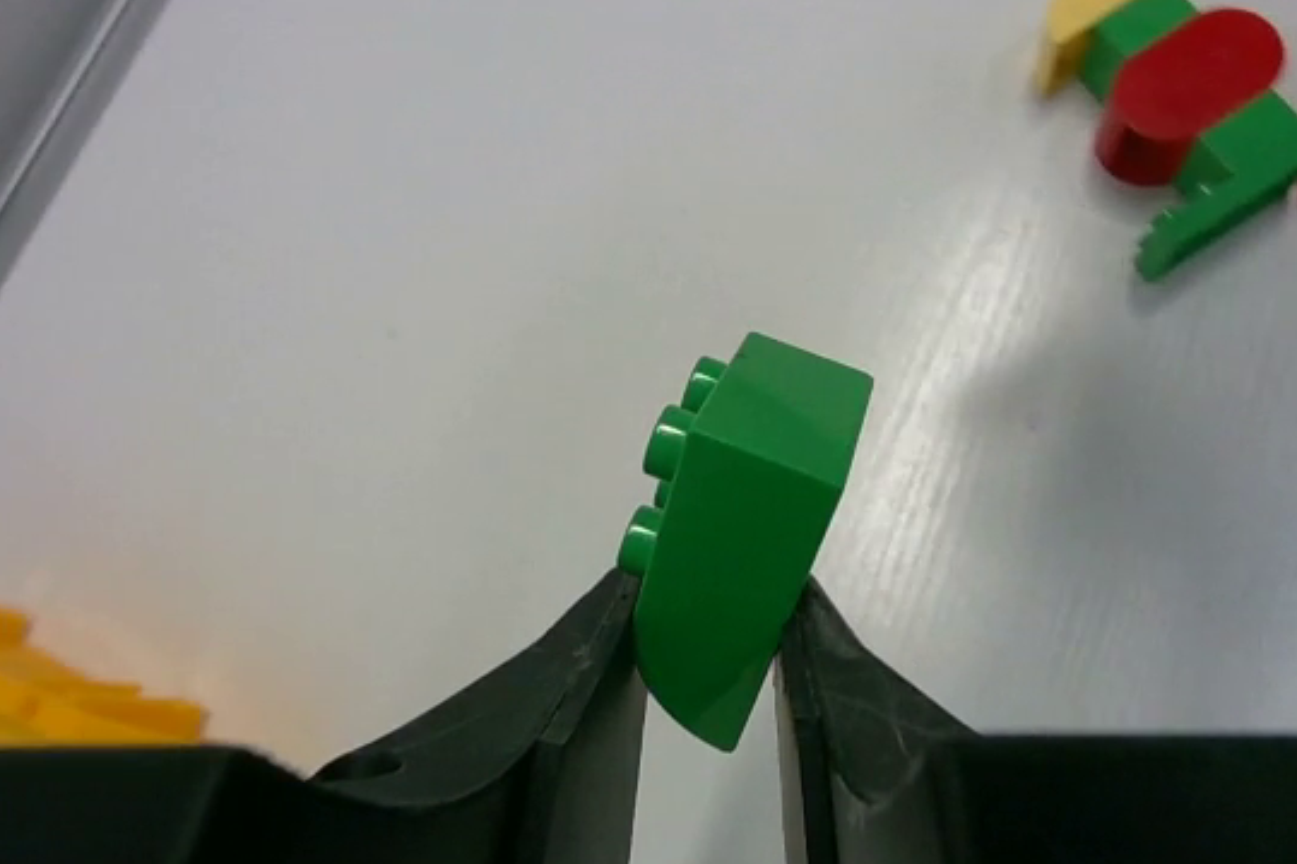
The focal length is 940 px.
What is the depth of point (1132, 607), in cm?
31.8
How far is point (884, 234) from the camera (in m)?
0.358
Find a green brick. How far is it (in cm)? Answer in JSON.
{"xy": [1163, 6], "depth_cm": 33.1}
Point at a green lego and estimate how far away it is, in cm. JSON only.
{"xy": [751, 451], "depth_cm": 11.0}
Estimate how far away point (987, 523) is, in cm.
33.0
